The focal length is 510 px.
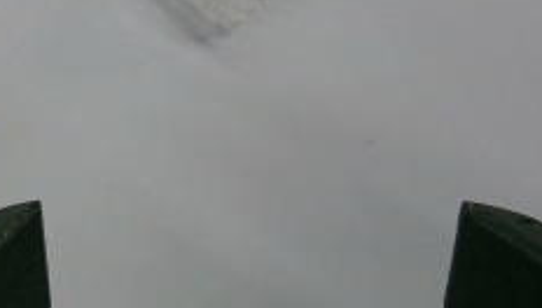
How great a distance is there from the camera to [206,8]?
0.238 meters

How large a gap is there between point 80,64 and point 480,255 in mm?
173

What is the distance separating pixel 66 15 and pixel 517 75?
0.650ft

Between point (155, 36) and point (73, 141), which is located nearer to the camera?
point (73, 141)

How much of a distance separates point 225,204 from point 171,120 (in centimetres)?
4.3

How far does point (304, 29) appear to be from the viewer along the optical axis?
236mm

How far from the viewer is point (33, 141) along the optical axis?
0.182 m

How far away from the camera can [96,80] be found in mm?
204

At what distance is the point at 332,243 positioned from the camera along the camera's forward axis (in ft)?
0.566

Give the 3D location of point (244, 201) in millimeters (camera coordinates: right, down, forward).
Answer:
(-10, 17, 178)

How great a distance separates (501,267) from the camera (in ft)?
0.289

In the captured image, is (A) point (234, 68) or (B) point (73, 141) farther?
(A) point (234, 68)

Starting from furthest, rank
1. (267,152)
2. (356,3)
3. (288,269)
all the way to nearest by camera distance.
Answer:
(356,3) → (267,152) → (288,269)

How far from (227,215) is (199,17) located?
0.342 feet

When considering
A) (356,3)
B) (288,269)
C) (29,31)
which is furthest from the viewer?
(356,3)

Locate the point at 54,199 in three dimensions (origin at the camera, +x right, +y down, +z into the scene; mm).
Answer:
(-75, 16, 168)

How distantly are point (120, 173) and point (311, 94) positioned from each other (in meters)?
0.084

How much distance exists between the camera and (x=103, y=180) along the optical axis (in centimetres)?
17.6

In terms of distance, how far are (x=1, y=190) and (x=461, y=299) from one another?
5.84 inches

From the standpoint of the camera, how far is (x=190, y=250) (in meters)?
0.164

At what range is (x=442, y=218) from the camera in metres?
0.185

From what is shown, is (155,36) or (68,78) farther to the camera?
(155,36)

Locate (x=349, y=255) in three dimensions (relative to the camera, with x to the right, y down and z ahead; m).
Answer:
(0.025, 0.034, 0.171)
